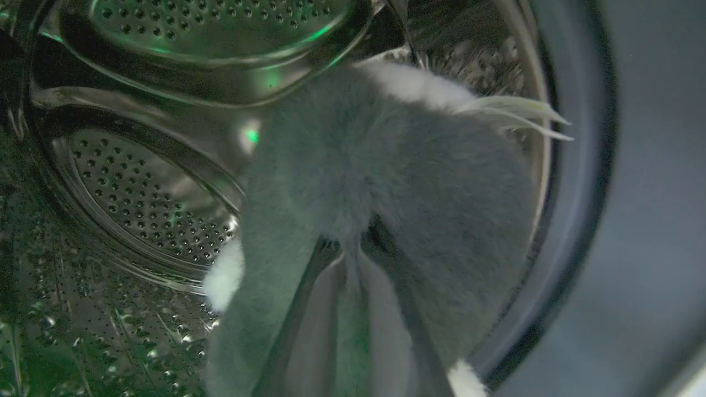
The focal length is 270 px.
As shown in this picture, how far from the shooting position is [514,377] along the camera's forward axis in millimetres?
156

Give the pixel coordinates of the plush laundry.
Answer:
(419,182)

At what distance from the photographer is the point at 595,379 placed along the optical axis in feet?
0.399

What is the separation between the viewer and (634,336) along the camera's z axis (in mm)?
108

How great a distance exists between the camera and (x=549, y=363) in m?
0.142

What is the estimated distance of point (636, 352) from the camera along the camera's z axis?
0.107 meters

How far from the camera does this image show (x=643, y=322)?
0.343ft
